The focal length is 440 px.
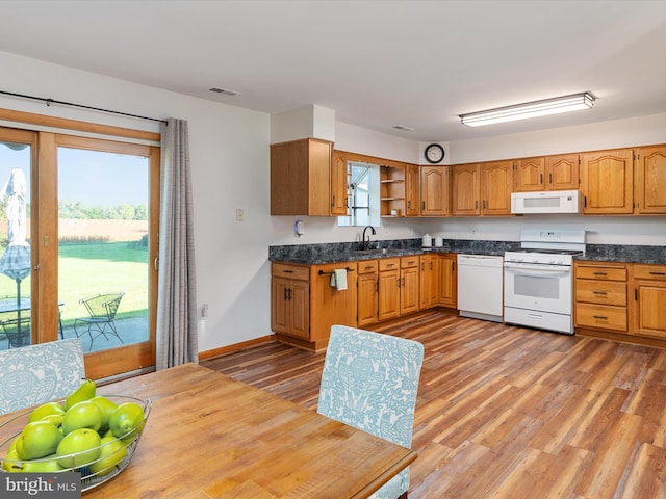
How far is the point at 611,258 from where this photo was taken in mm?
4840

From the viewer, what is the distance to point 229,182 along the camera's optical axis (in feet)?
14.4

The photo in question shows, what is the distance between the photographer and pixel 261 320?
4762 millimetres

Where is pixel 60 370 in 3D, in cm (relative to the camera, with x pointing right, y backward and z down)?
(-102, -164, 45)

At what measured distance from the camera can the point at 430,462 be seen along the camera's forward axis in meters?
2.43

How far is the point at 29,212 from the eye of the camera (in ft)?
10.6

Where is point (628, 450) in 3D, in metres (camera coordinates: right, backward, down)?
(1.70, -2.54, 1.16)

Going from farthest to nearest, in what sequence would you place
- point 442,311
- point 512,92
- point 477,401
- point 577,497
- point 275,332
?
point 442,311, point 275,332, point 512,92, point 477,401, point 577,497

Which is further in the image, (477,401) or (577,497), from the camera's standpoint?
(477,401)

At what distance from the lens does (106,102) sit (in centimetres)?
353

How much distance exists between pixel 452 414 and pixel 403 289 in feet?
8.42

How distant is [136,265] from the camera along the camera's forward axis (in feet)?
12.6

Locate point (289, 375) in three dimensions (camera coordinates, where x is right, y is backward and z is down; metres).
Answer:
(-0.37, -3.80, 1.10)

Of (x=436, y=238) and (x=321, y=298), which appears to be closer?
(x=321, y=298)

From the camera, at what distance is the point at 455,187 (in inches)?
246

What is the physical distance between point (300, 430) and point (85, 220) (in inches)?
121

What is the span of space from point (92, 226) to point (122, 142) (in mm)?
737

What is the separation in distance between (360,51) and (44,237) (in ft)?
8.81

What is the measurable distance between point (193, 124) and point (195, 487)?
12.1ft

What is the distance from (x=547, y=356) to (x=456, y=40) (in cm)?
311

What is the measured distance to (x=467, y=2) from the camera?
7.72ft

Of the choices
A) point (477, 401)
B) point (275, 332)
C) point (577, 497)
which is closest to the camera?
point (577, 497)

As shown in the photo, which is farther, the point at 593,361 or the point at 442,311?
the point at 442,311
